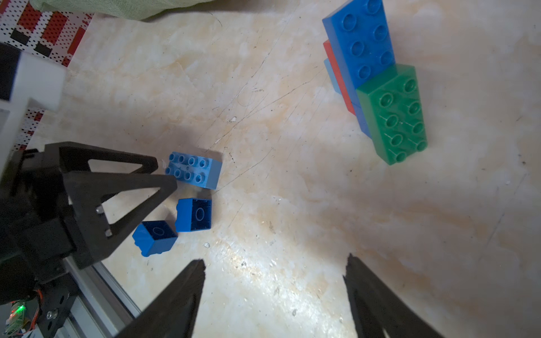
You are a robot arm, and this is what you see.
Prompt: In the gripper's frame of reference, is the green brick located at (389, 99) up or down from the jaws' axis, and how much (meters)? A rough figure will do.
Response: up by 0.07 m

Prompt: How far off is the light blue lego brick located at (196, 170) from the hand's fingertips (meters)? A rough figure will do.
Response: 0.16 m

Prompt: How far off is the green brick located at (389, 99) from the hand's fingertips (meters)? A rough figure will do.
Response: 0.13 m

